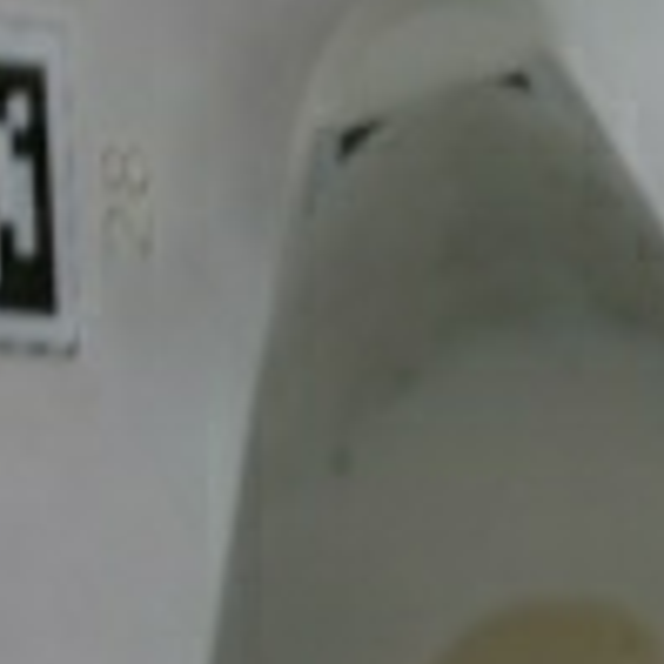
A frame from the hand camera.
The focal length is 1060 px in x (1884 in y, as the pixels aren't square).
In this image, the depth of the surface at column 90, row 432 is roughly 156 millimetres.
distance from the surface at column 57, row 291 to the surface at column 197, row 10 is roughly 30 millimetres
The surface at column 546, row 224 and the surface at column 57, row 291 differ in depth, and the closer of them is the surface at column 546, row 224.
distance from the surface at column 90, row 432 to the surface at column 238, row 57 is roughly 38 millimetres
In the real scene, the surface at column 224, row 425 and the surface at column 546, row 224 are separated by 97 millimetres, point to point.
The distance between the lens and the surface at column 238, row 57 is 147 millimetres.
